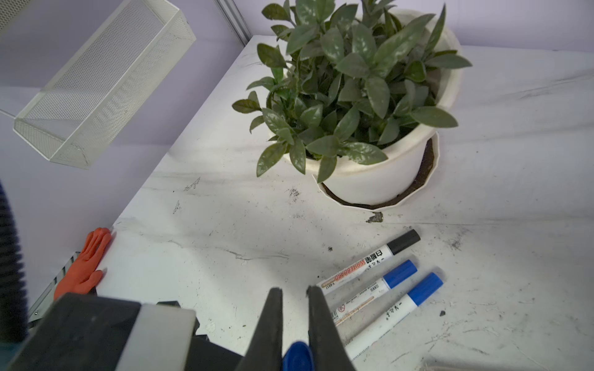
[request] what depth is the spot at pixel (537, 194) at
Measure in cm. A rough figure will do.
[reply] 21 cm.
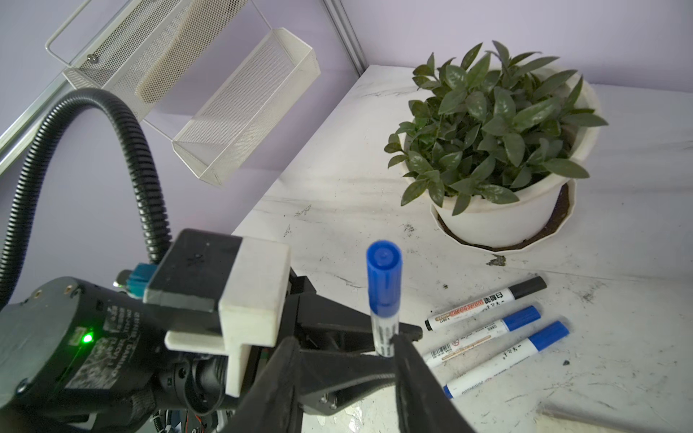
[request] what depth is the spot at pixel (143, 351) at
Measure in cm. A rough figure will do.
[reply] 14 cm.
